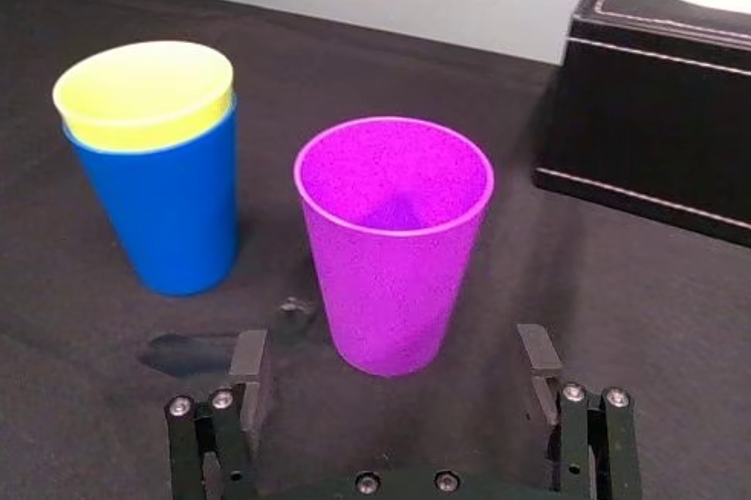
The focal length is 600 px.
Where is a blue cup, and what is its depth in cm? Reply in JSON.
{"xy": [169, 198], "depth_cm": 21.8}
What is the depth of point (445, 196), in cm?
22.6
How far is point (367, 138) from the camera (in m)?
0.22
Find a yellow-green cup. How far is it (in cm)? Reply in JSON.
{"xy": [135, 98], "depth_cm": 24.6}
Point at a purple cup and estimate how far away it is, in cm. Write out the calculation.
Location: (396, 190)
Opposite edges: (336, 348), (412, 120)
Span in the image = sqrt((412 - 336)**2 + (348 - 120)**2) = 240 px
Actual span ~ 9.0 cm
Distance = focal length * actual span / span in the image = 600 * 9.0 / 240 = 22.5 cm
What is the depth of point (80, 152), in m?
0.21
